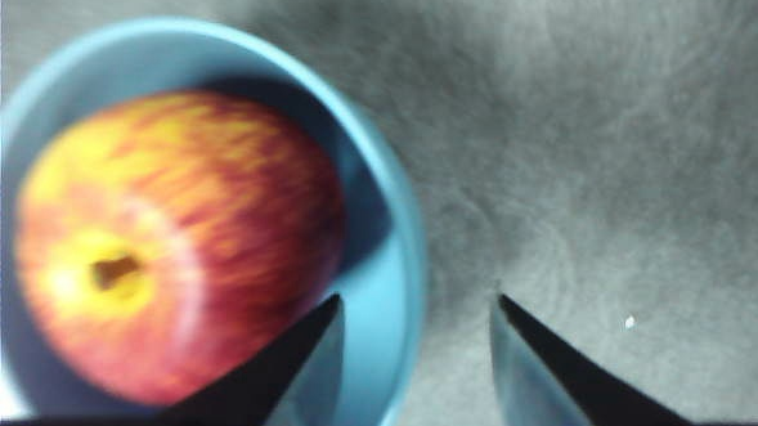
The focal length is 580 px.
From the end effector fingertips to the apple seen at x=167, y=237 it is fifty-seven millimetres.
